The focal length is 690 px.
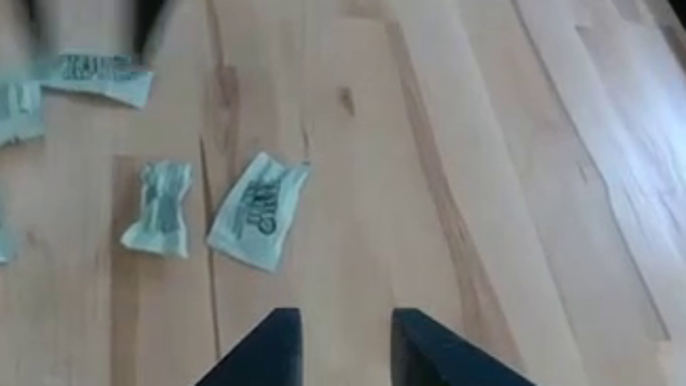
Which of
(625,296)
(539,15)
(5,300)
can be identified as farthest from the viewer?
(539,15)

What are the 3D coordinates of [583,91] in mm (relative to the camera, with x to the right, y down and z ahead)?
(152, -64, 452)

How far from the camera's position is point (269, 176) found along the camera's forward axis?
0.341 m

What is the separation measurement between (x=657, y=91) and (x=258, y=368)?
0.456 meters

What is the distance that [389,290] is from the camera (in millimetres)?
327

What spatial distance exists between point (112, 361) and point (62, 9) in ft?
0.678

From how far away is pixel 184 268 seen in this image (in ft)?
0.998

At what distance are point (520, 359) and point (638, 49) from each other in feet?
0.896

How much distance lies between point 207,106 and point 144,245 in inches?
3.76

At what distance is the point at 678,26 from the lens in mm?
524

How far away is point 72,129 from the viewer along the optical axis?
1.084 ft

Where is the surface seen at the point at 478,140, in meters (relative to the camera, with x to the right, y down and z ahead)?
(0.076, -0.030, 0.402)

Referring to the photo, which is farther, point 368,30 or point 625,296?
point 368,30

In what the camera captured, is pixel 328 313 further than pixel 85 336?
Yes

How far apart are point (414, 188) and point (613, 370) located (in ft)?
0.432

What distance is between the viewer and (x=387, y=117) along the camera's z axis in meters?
0.392

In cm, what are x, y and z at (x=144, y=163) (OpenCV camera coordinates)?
(-9.7, -1.4, 33.0)

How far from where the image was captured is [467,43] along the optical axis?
17.70 inches

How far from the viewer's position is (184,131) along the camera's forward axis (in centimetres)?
34.8

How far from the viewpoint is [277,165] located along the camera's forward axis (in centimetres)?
34.7

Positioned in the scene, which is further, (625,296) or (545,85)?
(545,85)

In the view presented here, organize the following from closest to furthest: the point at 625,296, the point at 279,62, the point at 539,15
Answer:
the point at 625,296
the point at 279,62
the point at 539,15

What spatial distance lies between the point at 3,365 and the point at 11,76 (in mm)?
152
